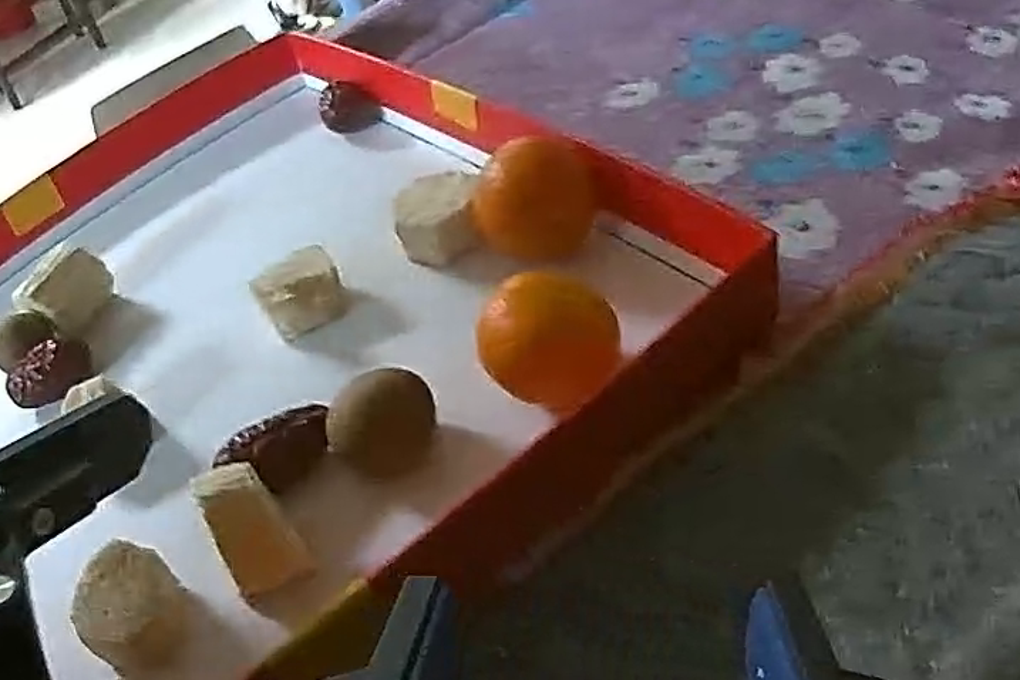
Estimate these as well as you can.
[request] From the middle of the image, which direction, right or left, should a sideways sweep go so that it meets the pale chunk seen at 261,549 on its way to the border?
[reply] left
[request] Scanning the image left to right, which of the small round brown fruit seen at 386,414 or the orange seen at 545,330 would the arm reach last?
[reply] the orange
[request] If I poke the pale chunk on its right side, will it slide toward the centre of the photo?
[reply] no
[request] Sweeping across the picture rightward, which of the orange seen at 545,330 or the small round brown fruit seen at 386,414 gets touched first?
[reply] the small round brown fruit
